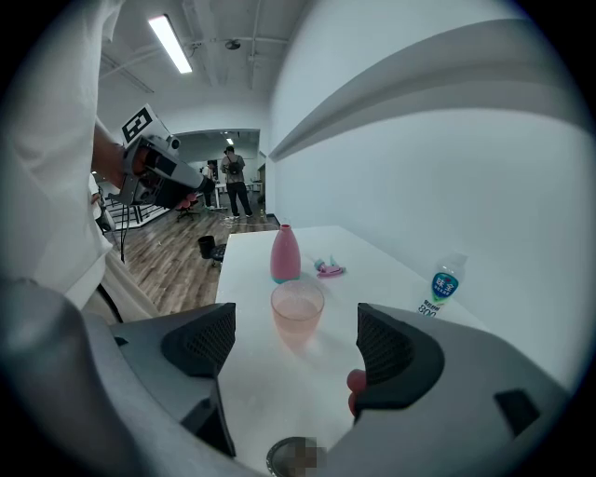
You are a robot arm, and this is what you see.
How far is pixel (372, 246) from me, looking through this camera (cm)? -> approx. 58.4 centimetres
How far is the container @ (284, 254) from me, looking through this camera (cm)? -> approx. 33.6 centimetres
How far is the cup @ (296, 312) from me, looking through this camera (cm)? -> approx. 23.4 centimetres
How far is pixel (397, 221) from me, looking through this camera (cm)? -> approx. 50.2 centimetres
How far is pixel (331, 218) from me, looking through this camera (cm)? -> approx. 99.3 centimetres
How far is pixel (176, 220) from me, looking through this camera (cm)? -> approx. 312.2 centimetres
